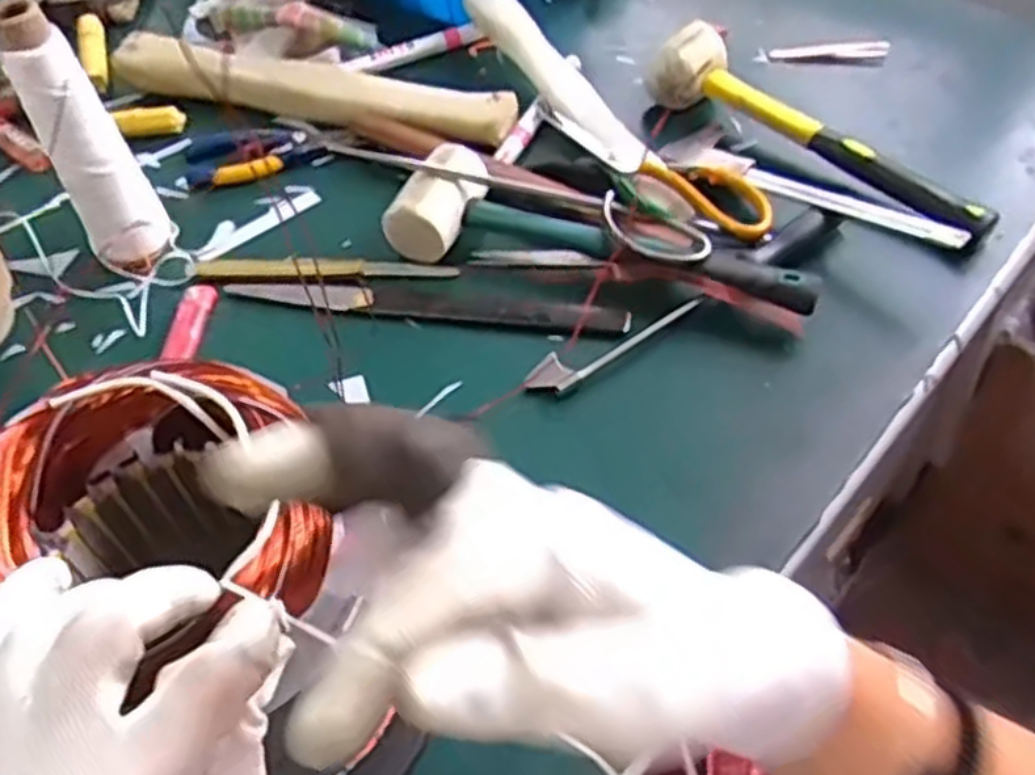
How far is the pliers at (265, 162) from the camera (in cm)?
69.1
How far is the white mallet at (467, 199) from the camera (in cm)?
60.2
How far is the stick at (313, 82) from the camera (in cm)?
71.5
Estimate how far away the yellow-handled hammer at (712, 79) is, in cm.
65.8
